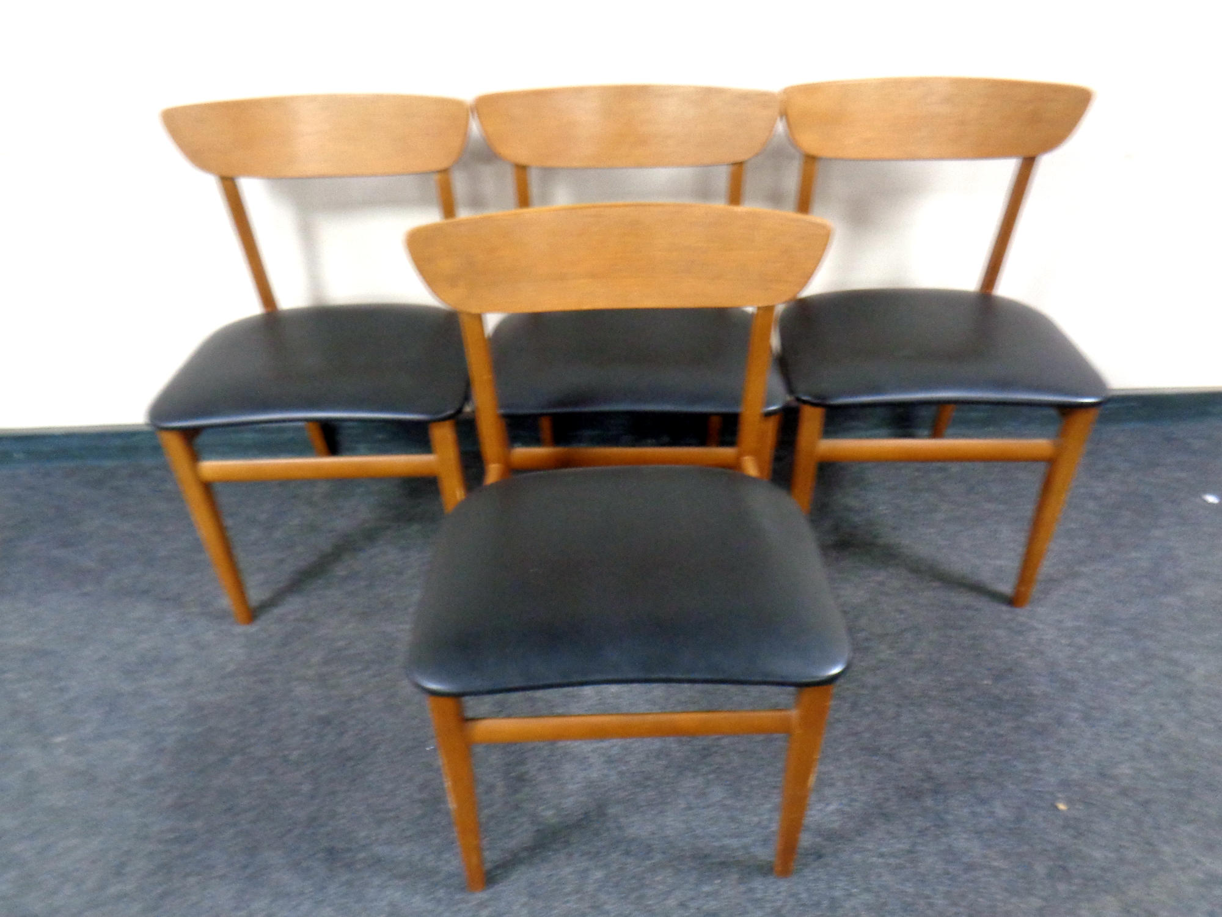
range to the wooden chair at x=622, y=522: 109 cm
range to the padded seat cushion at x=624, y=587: 101 cm
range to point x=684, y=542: 106 cm
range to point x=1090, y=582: 160 cm
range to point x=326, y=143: 143 cm
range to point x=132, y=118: 151 cm
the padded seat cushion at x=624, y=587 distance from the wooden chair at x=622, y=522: 10 cm
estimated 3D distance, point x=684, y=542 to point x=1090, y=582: 93 cm
